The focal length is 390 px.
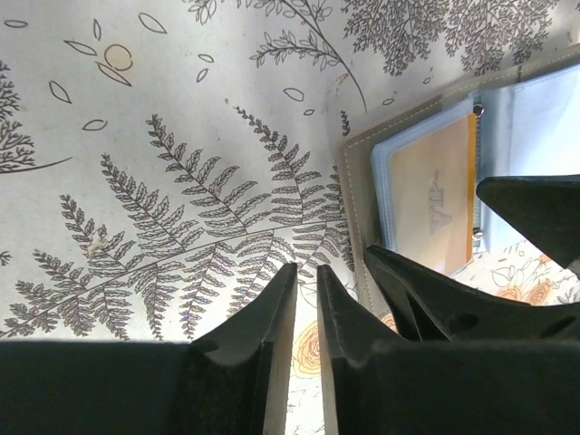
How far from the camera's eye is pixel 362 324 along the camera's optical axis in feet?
0.28

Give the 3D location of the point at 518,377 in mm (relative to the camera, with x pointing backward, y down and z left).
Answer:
(-31, 13, -19)

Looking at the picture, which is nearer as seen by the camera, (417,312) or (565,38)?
(417,312)

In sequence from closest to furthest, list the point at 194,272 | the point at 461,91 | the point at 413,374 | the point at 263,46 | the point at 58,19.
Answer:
the point at 413,374 → the point at 58,19 → the point at 263,46 → the point at 194,272 → the point at 461,91

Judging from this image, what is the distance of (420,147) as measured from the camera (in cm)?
16.4

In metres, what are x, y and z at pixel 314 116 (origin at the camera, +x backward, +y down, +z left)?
(-0.151, -0.039, -0.009)

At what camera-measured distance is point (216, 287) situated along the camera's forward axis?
162mm

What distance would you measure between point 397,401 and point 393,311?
13.8 cm

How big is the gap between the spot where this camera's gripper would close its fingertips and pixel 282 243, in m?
0.02

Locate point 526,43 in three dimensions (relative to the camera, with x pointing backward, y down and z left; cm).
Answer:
(-18.2, -8.5, -11.5)

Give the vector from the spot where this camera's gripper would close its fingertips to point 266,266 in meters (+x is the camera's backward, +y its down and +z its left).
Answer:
(-0.020, 0.001, 0.016)

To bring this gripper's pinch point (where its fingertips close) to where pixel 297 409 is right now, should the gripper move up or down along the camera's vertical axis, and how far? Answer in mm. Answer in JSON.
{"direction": "down", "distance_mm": 86}

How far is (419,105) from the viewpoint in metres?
0.17

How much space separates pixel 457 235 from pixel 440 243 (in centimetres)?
1.2

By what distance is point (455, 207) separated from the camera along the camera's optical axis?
187mm

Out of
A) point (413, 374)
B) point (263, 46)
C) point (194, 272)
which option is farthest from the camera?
point (194, 272)

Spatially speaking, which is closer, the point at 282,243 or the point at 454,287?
the point at 454,287

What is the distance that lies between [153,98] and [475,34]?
0.14 metres

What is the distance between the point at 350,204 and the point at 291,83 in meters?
0.06

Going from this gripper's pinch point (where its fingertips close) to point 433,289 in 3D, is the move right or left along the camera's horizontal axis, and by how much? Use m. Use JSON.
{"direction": "right", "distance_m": 0.040}

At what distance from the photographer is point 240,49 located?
13.1 centimetres

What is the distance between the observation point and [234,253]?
0.16m

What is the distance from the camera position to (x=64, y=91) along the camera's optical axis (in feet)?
0.38

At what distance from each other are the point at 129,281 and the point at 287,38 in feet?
0.34

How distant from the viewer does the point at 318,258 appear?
17.9cm

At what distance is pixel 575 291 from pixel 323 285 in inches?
11.81

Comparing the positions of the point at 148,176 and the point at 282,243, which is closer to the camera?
the point at 148,176
